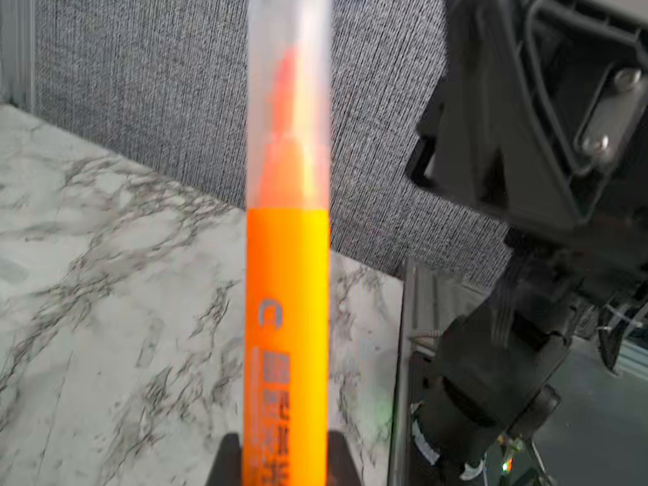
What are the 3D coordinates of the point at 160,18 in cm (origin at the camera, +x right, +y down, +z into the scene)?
(-25.1, -32.2, 61.6)

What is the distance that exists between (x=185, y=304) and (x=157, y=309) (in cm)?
3.0

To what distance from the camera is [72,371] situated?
1.158 ft

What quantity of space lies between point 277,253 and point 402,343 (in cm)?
48.7

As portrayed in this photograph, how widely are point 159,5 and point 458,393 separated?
2.031ft

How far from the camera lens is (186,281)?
486 millimetres

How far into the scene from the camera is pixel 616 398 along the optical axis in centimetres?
60.6

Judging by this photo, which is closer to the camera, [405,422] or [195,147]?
[405,422]

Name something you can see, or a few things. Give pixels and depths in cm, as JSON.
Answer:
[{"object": "orange pen", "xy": [287, 350], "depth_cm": 7.2}]

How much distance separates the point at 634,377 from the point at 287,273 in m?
0.749

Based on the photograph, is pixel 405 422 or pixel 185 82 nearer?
pixel 405 422

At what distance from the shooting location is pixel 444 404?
1.309 ft

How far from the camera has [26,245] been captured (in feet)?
1.431

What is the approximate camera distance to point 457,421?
39.1 centimetres

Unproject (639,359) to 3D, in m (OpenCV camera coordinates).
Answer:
(0.457, 0.155, 0.706)

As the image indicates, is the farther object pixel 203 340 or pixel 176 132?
pixel 176 132

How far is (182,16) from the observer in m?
0.611

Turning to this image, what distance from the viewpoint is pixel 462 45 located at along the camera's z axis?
110mm
